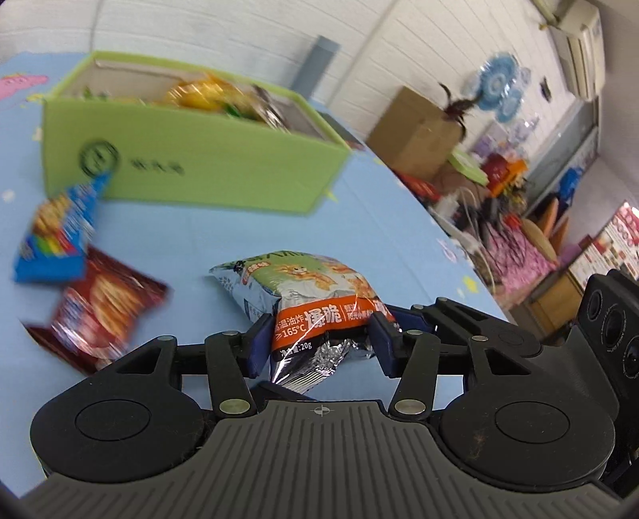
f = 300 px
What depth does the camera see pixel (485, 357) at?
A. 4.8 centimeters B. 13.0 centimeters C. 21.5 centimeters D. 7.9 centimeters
D
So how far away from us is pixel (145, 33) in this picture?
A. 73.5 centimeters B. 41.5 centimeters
B
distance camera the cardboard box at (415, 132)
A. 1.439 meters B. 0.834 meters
B
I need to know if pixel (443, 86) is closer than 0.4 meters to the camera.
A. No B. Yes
A
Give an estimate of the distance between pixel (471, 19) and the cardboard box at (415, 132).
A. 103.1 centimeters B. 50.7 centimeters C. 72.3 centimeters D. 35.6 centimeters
B
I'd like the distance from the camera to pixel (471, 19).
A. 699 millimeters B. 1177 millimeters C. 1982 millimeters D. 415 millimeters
A
